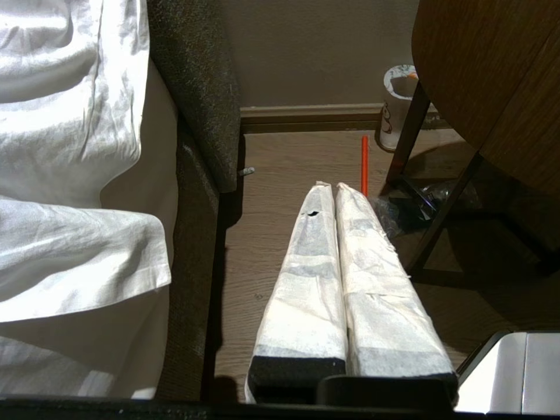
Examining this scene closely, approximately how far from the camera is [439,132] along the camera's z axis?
94.3cm

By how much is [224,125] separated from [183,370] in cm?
39.7

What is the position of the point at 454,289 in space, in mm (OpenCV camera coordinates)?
(349, 159, 735)

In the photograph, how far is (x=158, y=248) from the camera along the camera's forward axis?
0.864ft

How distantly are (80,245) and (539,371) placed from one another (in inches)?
22.92

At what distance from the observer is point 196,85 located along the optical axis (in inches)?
20.15

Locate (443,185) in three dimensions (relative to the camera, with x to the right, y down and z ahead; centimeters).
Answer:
(37.3, -5.4, 84.3)

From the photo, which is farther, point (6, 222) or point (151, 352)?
point (151, 352)

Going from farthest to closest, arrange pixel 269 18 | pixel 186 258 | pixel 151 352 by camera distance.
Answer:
pixel 269 18, pixel 186 258, pixel 151 352

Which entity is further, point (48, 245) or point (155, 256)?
point (155, 256)

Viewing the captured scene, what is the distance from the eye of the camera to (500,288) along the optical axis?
2.372 feet

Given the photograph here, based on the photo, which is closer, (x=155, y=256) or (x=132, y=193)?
(x=155, y=256)

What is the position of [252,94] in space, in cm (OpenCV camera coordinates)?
(-6.2, -26.5, 87.8)

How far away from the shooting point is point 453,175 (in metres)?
0.869

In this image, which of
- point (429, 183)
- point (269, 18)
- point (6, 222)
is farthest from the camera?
point (429, 183)

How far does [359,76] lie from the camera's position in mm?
817

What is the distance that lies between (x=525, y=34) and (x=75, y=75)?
1.048 ft

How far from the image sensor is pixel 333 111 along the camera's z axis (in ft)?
2.991

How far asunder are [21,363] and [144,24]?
257 millimetres

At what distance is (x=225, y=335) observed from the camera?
73.5 cm

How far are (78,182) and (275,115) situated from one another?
0.726 metres

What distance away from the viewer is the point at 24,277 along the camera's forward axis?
0.206 m

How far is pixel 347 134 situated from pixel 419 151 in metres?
0.185
